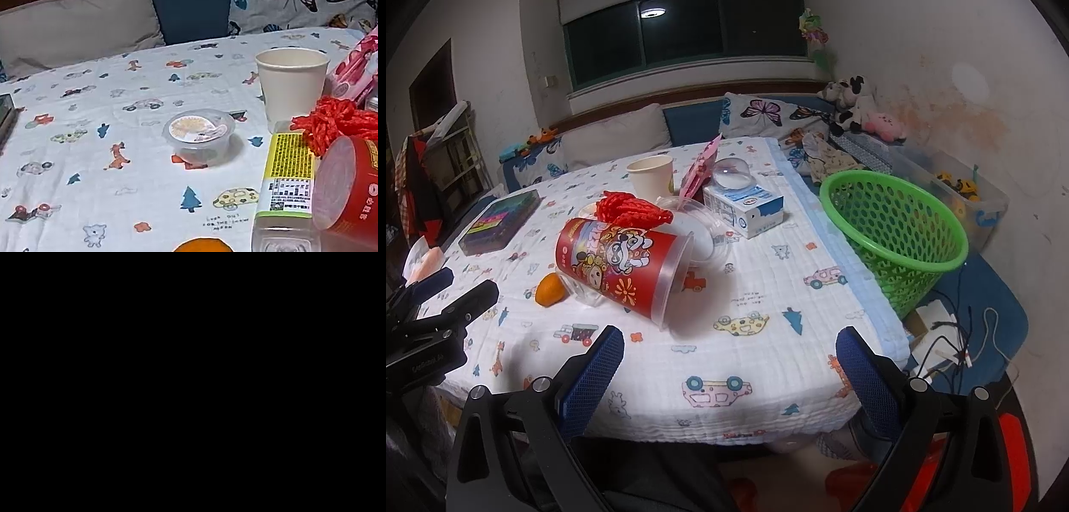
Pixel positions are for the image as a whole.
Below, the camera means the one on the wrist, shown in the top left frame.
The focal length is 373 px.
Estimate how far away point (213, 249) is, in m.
0.240
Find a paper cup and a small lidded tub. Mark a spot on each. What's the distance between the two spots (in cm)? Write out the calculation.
Paper cup: pixel (291, 88), depth: about 35.2 cm
Small lidded tub: pixel (200, 133), depth: about 34.8 cm
Gap across the image: about 9.8 cm
Depth gap = 35.2 - 34.8 = 0.4 cm
Distance = sqrt(gap across the image^2 + depth gap^2) = sqrt(9.8^2 + 0.4^2) = 9.8 cm
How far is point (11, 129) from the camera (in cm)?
47.2
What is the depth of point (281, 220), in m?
0.221
